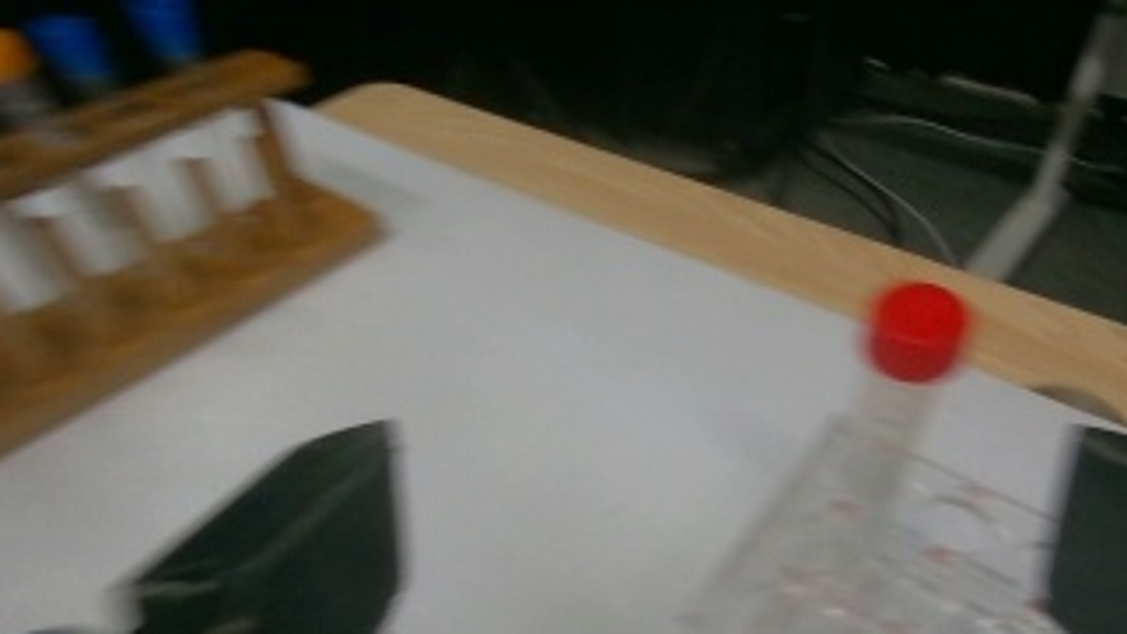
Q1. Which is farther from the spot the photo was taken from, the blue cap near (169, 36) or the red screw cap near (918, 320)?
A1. The blue cap

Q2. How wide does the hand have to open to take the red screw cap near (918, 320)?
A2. 1.7 centimetres

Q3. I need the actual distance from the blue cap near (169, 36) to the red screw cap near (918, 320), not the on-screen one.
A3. 33.7 centimetres

